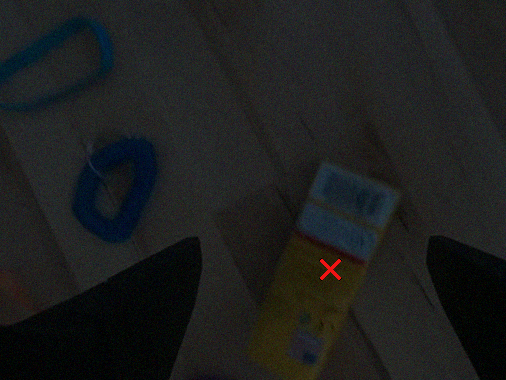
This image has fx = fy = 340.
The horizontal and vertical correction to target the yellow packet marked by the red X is 0.3 inches right and 1.0 inches down.
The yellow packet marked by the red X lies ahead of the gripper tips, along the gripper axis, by 1.1 inches.
